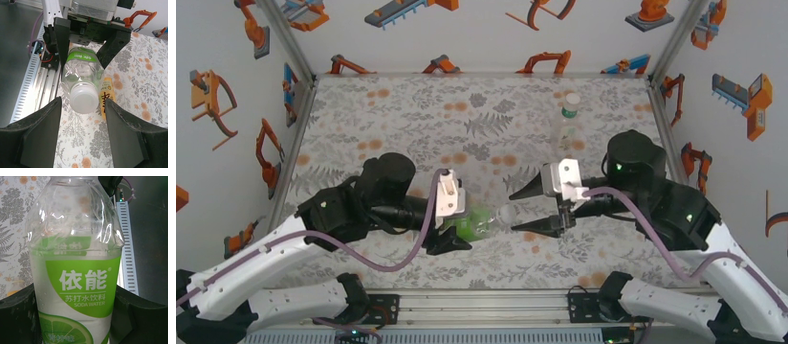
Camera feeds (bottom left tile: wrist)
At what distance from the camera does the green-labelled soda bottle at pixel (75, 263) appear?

Depth: 7.0 centimeters.

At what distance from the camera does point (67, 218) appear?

Depth: 7.2 centimeters.

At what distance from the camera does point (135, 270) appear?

Depth: 42.9 centimeters.

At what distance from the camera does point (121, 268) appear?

Depth: 42.9 centimeters.

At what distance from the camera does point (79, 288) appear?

Depth: 7.5 centimeters.

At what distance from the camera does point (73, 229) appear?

Depth: 7.0 centimeters.

